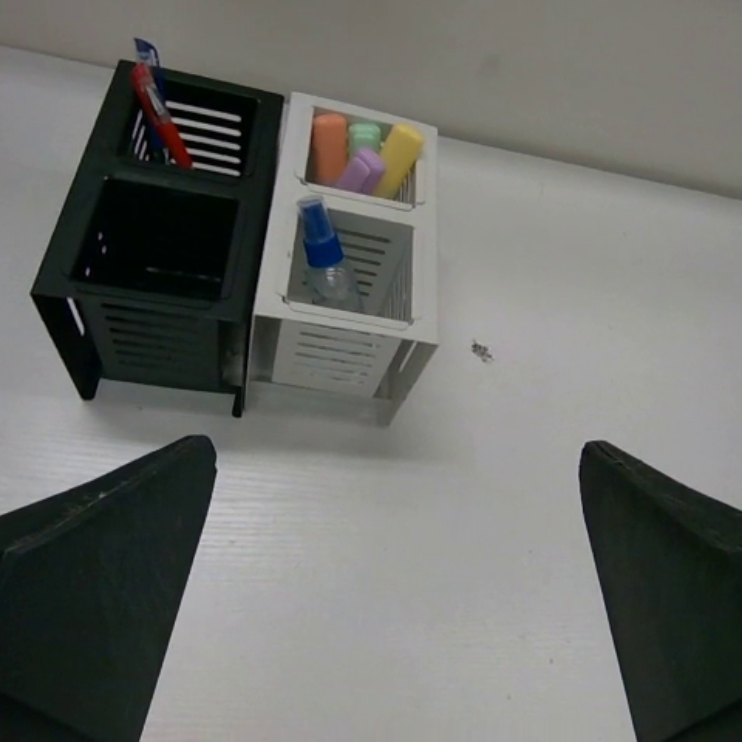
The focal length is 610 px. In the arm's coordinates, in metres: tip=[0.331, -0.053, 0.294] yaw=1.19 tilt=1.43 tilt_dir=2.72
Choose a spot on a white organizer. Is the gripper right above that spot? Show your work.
White organizer: pixel (320, 359)
Going straight down, the gripper lands at: (285, 627)
Offset right in the image ~ -0.002 m
Offset up in the image ~ 0.148 m
Image right, in the arm's axes = (cos(yaw), sin(yaw)) = (cos(1.19), sin(1.19)) = (0.372, 0.928)
Image up, in the arm's axes = (-sin(yaw), cos(yaw)) = (-0.928, 0.372)
Move = offset right * image right + offset up * image up = -0.002 * (0.372, 0.928) + 0.148 * (-0.928, 0.372) = (-0.138, 0.053) m
New position = tip + move = (0.331, -0.053) + (-0.138, 0.053) = (0.193, 0.000) m
Distance to move = sqrt((-0.138)**2 + 0.053**2) = 0.148 m
Lined up (within 0.02 m)? 0.148 >= 0.02, so no
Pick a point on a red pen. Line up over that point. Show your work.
Red pen: pixel (141, 78)
Going straight down, the gripper lands at: (285, 627)
Offset right in the image ~ -0.138 m
Offset up in the image ~ 0.293 m
Image right, in the arm's axes = (cos(yaw), sin(yaw)) = (cos(1.19), sin(1.19)) = (0.372, 0.928)
Image up, in the arm's axes = (-sin(yaw), cos(yaw)) = (-0.928, 0.372)
Move = offset right * image right + offset up * image up = -0.138 * (0.372, 0.928) + 0.293 * (-0.928, 0.372) = (-0.323, -0.019) m
New position = tip + move = (0.331, -0.053) + (-0.323, -0.019) = (0.008, -0.072) m
Distance to move = sqrt((-0.323)**2 + (-0.019)**2) = 0.324 m
Lined up already (within 0.02 m)? 0.324 >= 0.02, so no
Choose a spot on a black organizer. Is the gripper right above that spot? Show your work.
Black organizer: pixel (110, 309)
Going straight down, the gripper lands at: (285, 627)
Offset right in the image ~ -0.119 m
Offset up in the image ~ 0.134 m
Image right, in the arm's axes = (cos(yaw), sin(yaw)) = (cos(1.19), sin(1.19)) = (0.372, 0.928)
Image up, in the arm's axes = (-sin(yaw), cos(yaw)) = (-0.928, 0.372)
Move = offset right * image right + offset up * image up = -0.119 * (0.372, 0.928) + 0.134 * (-0.928, 0.372) = (-0.169, -0.061) m
New position = tip + move = (0.331, -0.053) + (-0.169, -0.061) = (0.162, -0.114) m
Distance to move = sqrt((-0.169)**2 + (-0.061)**2) = 0.180 m
Lined up (within 0.02 m)? 0.180 >= 0.02, so no
